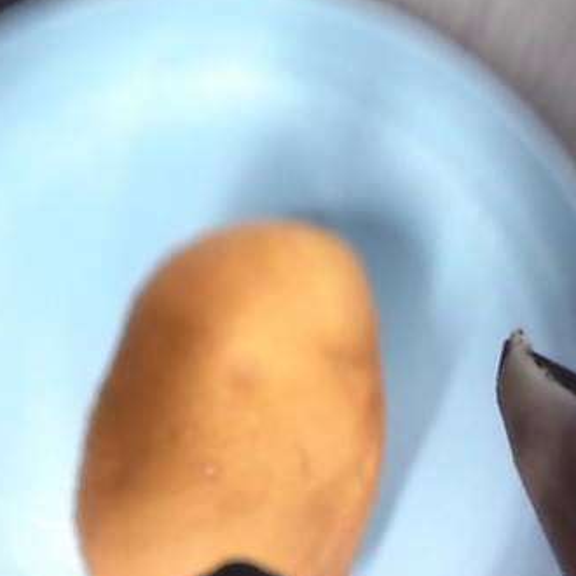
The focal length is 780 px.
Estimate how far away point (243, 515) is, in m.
0.137
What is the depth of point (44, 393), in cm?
12.0
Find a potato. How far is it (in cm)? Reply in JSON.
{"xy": [234, 445], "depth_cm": 13.9}
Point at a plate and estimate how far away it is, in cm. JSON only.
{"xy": [130, 114], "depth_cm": 20.9}
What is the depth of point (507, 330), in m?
0.190
